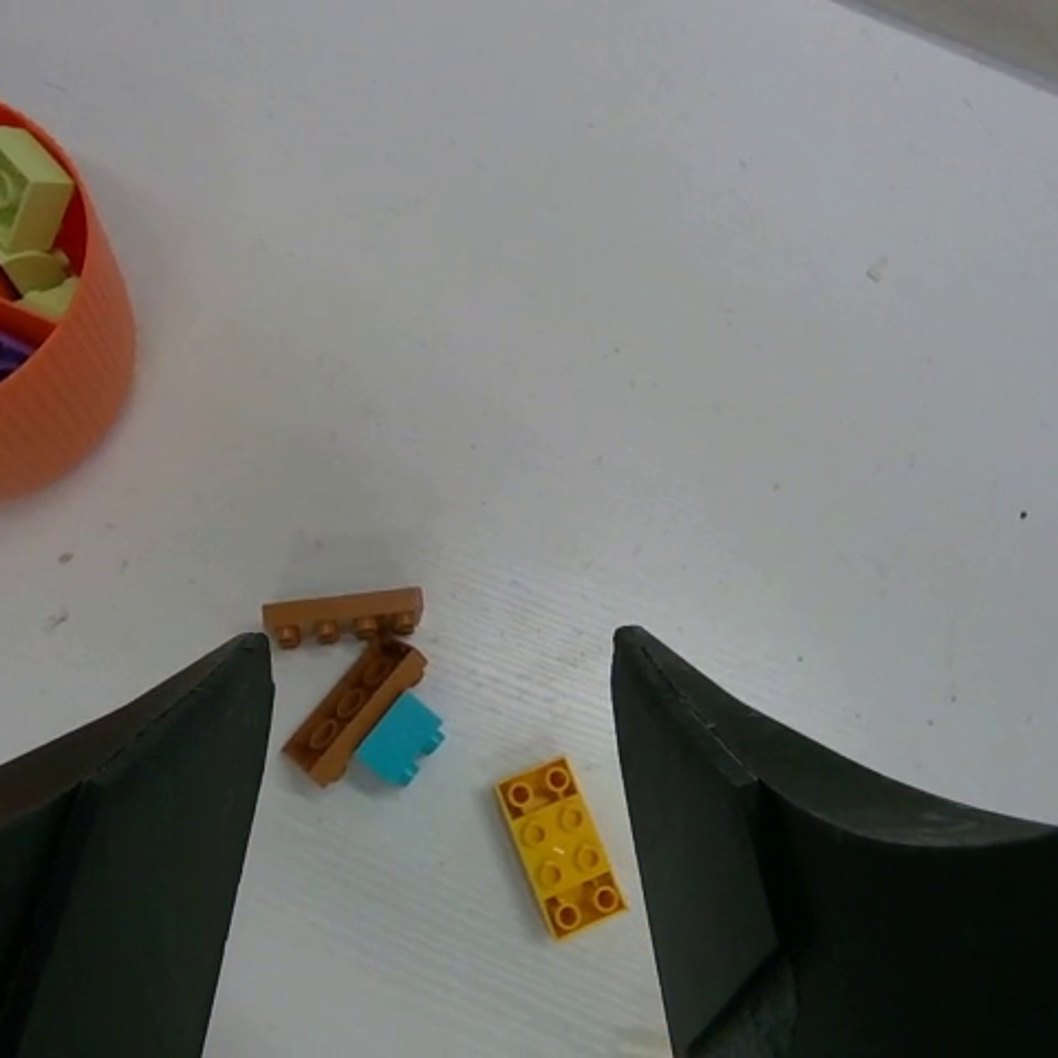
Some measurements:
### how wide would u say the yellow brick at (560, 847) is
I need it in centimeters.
About 3.2 cm.

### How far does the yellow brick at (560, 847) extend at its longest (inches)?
About 2.5 in.

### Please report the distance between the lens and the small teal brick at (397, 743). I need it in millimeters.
About 330 mm.

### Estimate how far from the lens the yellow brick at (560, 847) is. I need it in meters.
About 0.334 m.

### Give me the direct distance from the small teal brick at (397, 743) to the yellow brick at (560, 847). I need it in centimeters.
About 7.5 cm.

